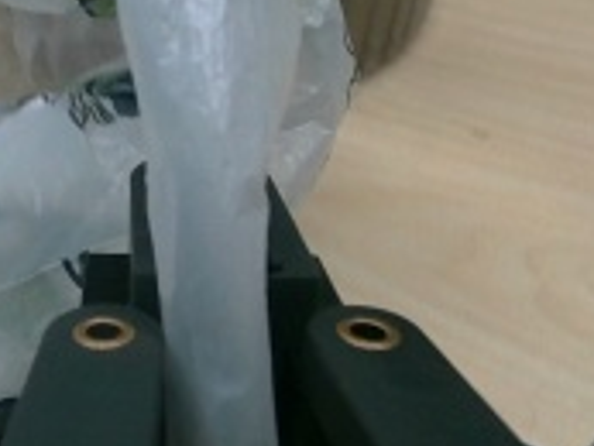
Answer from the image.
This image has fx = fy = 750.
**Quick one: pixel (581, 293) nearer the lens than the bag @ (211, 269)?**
No

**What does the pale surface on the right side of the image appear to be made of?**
It appears to be made of light-coloured wood or a wood-effect material.

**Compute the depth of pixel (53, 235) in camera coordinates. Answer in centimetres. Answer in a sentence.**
I'd say 15.8 centimetres.

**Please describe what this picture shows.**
A black gripper with two brass-coloured ringed holes is positioned around a twisted section of a translucent whitish plastic bag, above a pale wood-grain surface.

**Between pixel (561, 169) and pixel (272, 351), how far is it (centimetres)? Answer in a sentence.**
It comes to 16.2 centimetres.

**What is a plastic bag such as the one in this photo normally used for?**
Holding or carrying items

